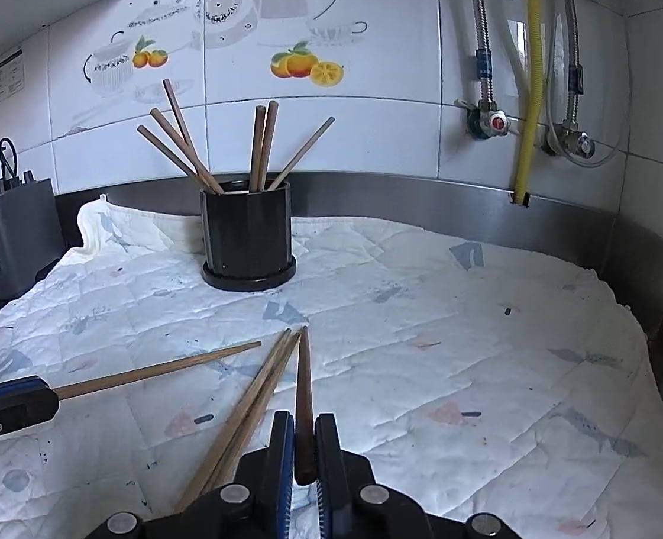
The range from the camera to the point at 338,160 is 50.0 cm.
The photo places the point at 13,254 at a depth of 37.5 cm.
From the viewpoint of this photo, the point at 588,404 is 22.4 cm away.
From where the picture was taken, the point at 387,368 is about 27.4 cm away.
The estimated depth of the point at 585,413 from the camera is 21.6 cm.
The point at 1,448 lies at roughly 15.4 cm from the camera.
